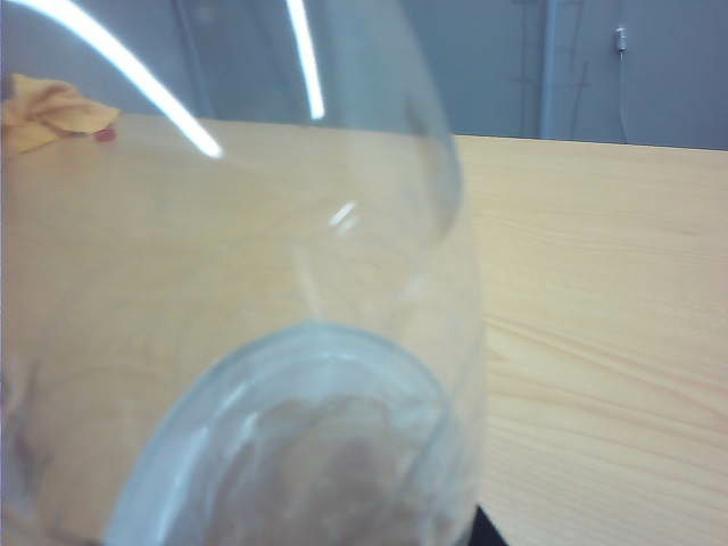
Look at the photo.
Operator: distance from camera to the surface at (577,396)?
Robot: I'd say 255 millimetres.
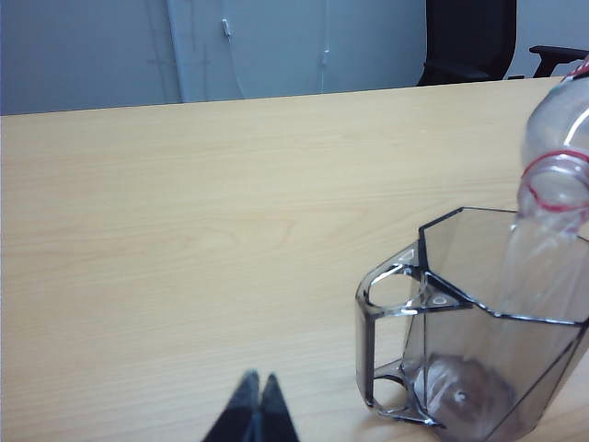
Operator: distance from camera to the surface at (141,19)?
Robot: I'd say 1587 millimetres.
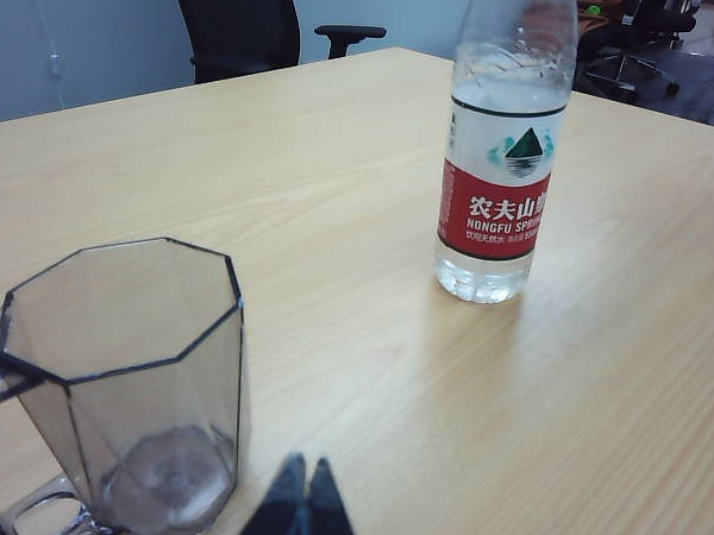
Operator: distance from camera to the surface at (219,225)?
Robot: I'd say 440 millimetres.
